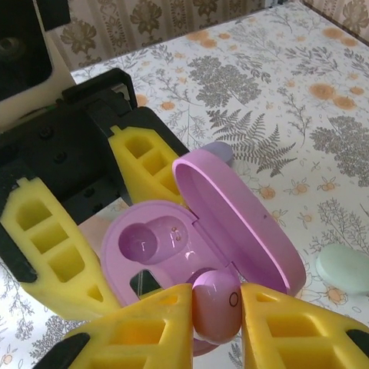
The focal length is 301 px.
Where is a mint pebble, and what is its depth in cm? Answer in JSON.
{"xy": [346, 269], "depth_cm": 29.6}
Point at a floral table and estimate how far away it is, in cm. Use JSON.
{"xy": [364, 115], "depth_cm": 45.1}
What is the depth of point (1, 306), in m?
0.32
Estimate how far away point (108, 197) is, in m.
0.17
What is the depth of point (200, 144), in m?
0.43
